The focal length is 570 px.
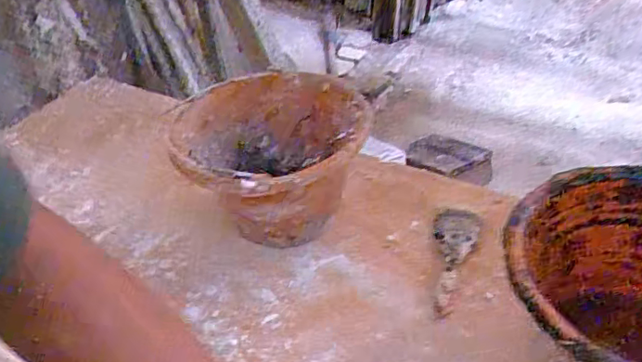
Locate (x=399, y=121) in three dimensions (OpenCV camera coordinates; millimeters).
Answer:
(311, -237, 2238)

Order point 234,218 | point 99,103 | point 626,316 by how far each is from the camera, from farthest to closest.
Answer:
1. point 99,103
2. point 234,218
3. point 626,316

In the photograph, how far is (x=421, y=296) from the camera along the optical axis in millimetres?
679

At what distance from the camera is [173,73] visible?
128.4 centimetres

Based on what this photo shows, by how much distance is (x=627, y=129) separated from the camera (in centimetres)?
203.5

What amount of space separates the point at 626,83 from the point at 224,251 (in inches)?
75.33

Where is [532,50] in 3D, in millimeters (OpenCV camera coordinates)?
(886, -545, 2362)

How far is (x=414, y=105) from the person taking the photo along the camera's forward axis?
7.556 feet

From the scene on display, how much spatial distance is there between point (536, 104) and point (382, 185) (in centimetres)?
147.8

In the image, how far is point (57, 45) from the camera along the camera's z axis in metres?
1.108

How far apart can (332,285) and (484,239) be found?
0.200 m

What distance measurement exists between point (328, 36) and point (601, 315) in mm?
2153

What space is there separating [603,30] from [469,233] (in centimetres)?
199.0

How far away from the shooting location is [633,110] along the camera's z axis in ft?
6.694

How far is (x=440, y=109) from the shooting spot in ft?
7.387

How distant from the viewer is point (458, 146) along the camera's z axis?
5.852 ft

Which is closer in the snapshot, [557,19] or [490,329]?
[490,329]

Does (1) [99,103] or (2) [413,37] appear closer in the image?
(1) [99,103]

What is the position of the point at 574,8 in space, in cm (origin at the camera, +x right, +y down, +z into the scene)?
(110.0, -74.6, 244.9)

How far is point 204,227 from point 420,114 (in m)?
1.618

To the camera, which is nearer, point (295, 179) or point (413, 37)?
point (295, 179)

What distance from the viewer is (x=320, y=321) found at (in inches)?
26.31

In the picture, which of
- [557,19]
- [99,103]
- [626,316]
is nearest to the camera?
[626,316]
